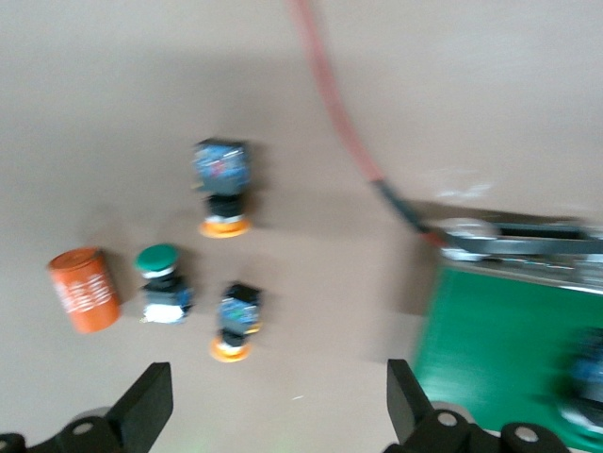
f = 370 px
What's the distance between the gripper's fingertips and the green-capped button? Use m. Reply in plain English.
That's about 0.227 metres.

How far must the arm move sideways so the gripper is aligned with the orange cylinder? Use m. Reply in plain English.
About 0.211 metres left, I think.

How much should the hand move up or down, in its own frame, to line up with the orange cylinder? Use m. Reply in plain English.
0.006 metres up relative to the gripper axis.

